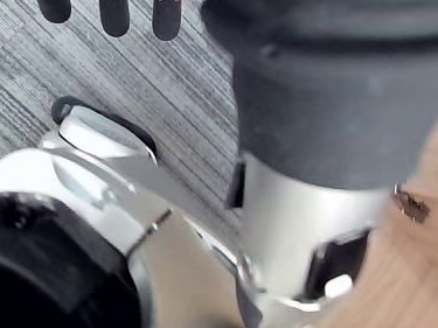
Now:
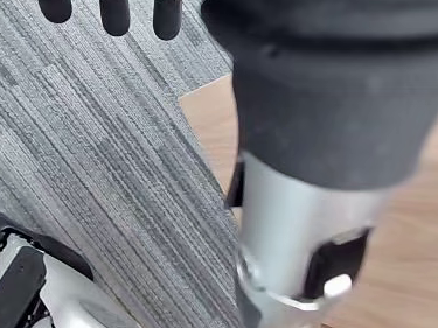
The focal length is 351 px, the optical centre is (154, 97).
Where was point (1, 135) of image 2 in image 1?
[61, 34]
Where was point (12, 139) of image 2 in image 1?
[70, 36]
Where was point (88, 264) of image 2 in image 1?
[151, 134]
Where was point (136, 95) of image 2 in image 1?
out of view
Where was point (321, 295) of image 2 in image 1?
on the gripper
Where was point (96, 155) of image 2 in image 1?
[145, 44]
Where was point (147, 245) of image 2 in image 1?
[201, 117]
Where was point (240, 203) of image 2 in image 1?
on the gripper
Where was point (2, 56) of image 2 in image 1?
out of view
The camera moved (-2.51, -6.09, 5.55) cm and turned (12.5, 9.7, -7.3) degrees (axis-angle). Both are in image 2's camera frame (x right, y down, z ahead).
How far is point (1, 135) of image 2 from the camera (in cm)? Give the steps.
Match in image 1: (61, 34)
Lens distortion: small
Without the rotation = (61, 34) rotated by (-12.5, -9.7, 7.3) degrees = (1, 94)
Parallax in y = 94 - 135 = -41 px
Pixels from centre = 94 - 97 = -3 px
Depth = (focal length × move down - pixels from centre × move ahead) / parallax = (351 × (-6.09) - (-3) × 5.55) / (-41) = (-2137.59 - (-16.65)) / (-41) = -2120.94 / (-41) = 51.7 cm
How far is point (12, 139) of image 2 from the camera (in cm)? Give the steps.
Match in image 1: (70, 36)
Lens distortion: small
Without the rotation = (70, 36) rotated by (-12.5, -9.7, 7.3) degrees = (10, 98)
Parallax in y = 98 - 139 = -41 px
Pixels from centre = 98 - 97 = 1 px
Depth = (focal length × move down - pixels from centre × move ahead) / parallax = (351 × (-6.09) - 1 × 5.55) / (-41) = (-2137.59 - 5.55) / (-41) = -2143.14 / (-41) = 52.3 cm
